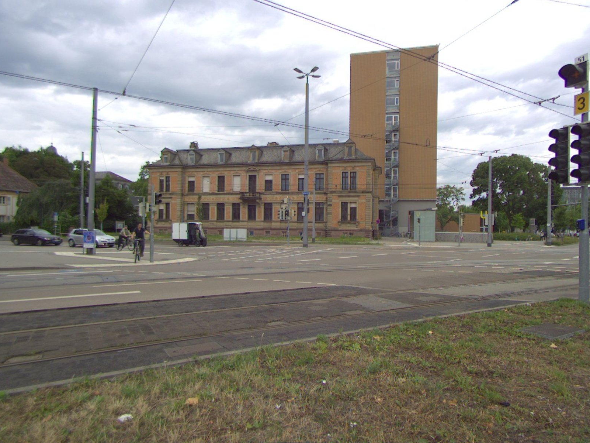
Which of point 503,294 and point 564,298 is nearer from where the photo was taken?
point 564,298

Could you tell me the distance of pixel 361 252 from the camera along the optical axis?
2137 cm

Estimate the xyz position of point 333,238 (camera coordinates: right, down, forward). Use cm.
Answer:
(453, 191, 4221)

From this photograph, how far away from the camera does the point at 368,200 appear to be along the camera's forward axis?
174 feet

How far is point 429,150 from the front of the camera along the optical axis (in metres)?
74.8

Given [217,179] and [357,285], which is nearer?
[357,285]

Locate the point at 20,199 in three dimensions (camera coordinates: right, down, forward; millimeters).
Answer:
(-44735, -3505, 58894)

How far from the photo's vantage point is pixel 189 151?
191 feet

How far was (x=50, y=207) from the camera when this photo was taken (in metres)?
57.8

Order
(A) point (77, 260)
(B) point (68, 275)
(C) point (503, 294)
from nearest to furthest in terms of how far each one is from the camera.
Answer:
(C) point (503, 294) → (B) point (68, 275) → (A) point (77, 260)

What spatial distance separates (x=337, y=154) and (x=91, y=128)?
1420 inches

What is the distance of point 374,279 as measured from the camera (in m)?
10.7

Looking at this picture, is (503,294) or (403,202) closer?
(503,294)

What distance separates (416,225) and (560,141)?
4589cm

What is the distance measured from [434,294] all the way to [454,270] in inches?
222

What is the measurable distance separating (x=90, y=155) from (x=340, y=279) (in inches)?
662

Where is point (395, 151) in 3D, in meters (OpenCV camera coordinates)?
(21.08, -14.08, 76.58)

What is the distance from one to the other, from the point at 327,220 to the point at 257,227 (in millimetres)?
10843

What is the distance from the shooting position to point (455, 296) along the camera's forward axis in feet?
26.7

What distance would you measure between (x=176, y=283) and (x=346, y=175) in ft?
143

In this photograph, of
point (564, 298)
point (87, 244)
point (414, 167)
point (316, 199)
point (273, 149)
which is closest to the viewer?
point (564, 298)

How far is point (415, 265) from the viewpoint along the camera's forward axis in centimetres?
1509

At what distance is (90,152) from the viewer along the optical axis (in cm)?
2019
